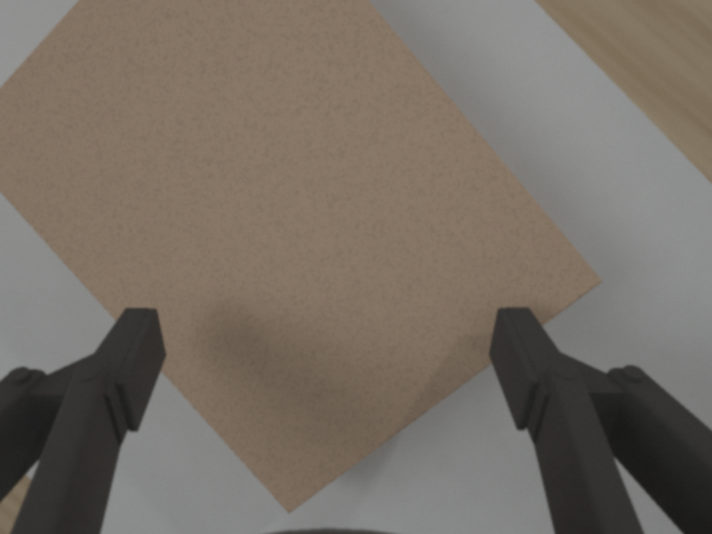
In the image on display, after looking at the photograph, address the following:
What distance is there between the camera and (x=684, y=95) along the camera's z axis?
170 millimetres

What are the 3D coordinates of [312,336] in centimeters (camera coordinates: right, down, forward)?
(-1.3, 2.1, 16.4)

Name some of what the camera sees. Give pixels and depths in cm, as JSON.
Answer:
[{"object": "box", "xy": [272, 200], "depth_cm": 15.8}]

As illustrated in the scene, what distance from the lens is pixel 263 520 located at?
205 mm

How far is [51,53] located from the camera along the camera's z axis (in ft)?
0.51

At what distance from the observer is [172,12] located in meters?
0.15

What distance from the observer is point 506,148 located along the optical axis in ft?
0.58

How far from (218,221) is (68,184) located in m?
0.05

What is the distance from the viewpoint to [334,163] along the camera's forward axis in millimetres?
154

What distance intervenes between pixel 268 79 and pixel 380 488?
143 mm

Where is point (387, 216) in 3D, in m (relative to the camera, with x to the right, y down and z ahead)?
(0.009, -0.014, 0.156)

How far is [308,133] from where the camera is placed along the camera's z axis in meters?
0.15

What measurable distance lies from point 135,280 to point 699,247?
17.4 centimetres

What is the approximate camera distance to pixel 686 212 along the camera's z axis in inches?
6.89
